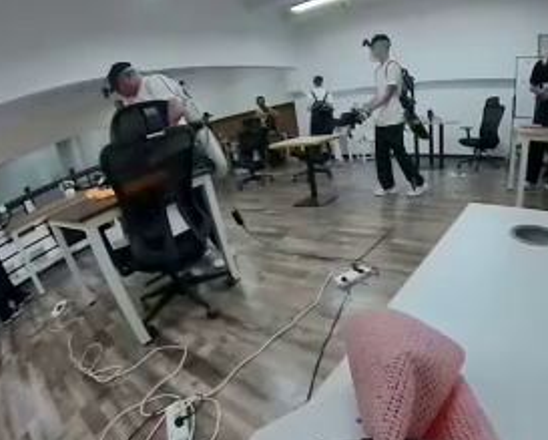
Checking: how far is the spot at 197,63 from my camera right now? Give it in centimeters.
roughly 536cm
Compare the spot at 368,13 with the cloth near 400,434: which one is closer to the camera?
the cloth near 400,434
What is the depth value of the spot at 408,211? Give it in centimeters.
roughly 278cm
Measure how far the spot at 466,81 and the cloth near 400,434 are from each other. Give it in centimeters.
roughly 582cm
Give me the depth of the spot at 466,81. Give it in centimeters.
roughly 439cm
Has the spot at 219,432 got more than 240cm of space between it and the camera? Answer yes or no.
no
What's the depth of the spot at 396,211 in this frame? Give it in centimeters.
roughly 284cm
